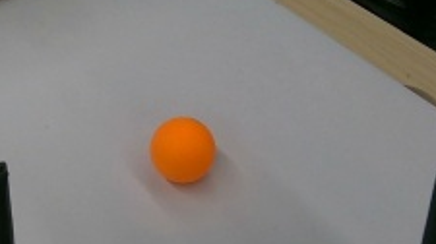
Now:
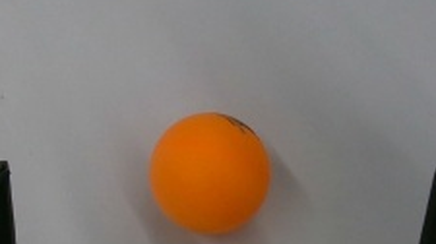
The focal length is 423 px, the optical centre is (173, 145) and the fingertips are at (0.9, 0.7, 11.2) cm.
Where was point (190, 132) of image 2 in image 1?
[173, 126]
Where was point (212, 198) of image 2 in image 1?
[188, 157]
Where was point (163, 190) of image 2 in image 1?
[158, 159]
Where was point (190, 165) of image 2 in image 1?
[176, 141]
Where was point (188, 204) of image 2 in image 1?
[175, 162]
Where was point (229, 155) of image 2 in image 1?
[195, 137]
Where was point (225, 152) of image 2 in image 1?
[193, 135]
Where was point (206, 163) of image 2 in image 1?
[184, 138]
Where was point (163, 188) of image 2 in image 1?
[158, 158]
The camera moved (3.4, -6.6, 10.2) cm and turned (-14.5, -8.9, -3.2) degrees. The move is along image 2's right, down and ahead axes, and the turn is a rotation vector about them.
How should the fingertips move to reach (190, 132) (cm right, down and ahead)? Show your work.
Same point in image 1: (173, 126)
Lens distortion: small
With the camera's turn undone = (173, 126) rotated by (14.5, 8.9, 3.2) degrees = (245, 16)
Parallax in y = 16 - 132 = -116 px
Pixels from centre = 16 - 145 = -129 px
Depth = (focal length * move down - pixels from centre * move ahead) / parallax = (423 * (-6.6) - (-129) * 10.2) / (-116) = (-2791.8 - (-1315.8)) / (-116) = -1476 / (-116) = 12.7 cm
Right of the camera = (x - centre x) * depth / focal length = (190 - 173) * 12.7 / 423 = 0.5 cm
Down from the camera = (y - centre y) * depth / focal length = (132 - 145) * 12.7 / 423 = -0.4 cm
From the fingertips = (right, down, depth) - fingertips = (0.5, -0.4, 12.7) - (0.9, 0.7, 11.2) = (-0.4, -1.1, 1.5) cm
Would the fingertips close on that exact spot? no
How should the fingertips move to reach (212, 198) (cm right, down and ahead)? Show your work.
Same point in image 1: (188, 157)
Lens distortion: small
With the camera's turn undone = (188, 157) rotated by (14.5, 8.9, 3.2) degrees = (259, 50)
Parallax in y = 50 - 198 = -148 px
Pixels from centre = 50 - 145 = -95 px
Depth = (focal length * move down - pixels from centre * move ahead) / parallax = (423 * (-6.6) - (-95) * 10.2) / (-148) = (-2791.8 - (-969)) / (-148) = -1822.8 / (-148) = 12.3 cm
Right of the camera = (x - centre x) * depth / focal length = (212 - 173) * 12.3 / 423 = 1.1 cm
Down from the camera = (y - centre y) * depth / focal length = (198 - 145) * 12.3 / 423 = 1.5 cm
From the fingertips = (right, down, depth) - fingertips = (1.1, 1.5, 12.3) - (0.9, 0.7, 11.2) = (0.2, 0.8, 1.1) cm
Would the fingertips close on that exact spot? maybe
